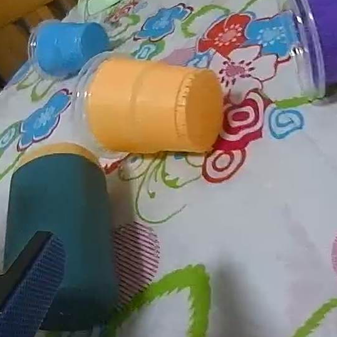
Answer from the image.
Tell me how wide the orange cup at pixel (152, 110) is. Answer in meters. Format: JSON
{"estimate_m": 0.061}
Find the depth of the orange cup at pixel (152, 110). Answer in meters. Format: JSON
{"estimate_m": 0.224}
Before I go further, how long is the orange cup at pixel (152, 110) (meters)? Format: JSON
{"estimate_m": 0.091}
